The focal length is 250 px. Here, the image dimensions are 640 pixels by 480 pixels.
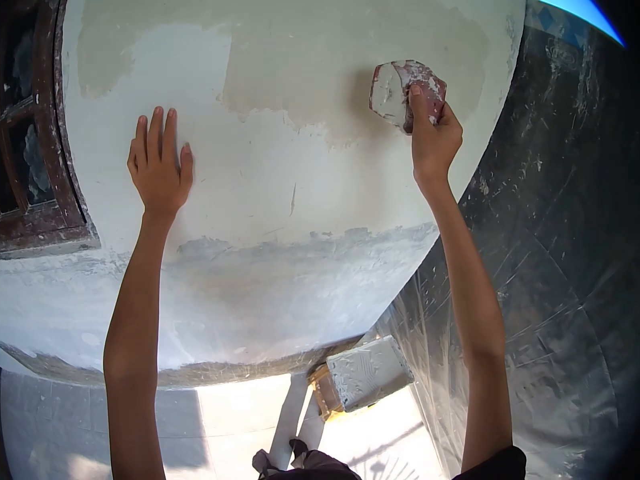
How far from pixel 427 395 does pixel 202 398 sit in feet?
4.296

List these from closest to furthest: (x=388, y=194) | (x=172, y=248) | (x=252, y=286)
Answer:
(x=172, y=248) < (x=388, y=194) < (x=252, y=286)

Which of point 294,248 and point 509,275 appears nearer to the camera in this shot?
point 294,248

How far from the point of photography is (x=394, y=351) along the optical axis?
106.1cm

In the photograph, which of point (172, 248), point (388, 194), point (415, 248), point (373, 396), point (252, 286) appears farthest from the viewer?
point (373, 396)

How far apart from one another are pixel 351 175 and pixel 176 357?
2.957 ft

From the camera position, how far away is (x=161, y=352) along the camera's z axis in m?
0.693

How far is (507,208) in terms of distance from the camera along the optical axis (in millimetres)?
575

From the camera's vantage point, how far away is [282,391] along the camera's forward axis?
4.096 feet

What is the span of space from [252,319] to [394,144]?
60.9cm

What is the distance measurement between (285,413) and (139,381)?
1.273m

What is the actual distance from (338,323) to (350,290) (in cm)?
24.5

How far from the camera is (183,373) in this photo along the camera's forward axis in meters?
0.899

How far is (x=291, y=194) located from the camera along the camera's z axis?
0.438 meters

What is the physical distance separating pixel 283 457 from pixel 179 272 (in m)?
1.210

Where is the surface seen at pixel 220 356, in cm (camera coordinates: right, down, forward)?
(-39.8, 47.5, 85.9)

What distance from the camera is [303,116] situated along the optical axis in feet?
1.133

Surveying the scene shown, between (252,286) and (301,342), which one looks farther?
(301,342)

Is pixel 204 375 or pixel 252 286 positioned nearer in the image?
pixel 252 286

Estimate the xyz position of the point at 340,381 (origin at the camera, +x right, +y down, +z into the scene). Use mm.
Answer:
(98, 612, 938)

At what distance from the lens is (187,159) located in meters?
0.305

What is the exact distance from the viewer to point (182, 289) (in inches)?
19.65

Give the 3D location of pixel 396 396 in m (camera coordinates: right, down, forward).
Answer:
(0.487, 0.943, 1.223)
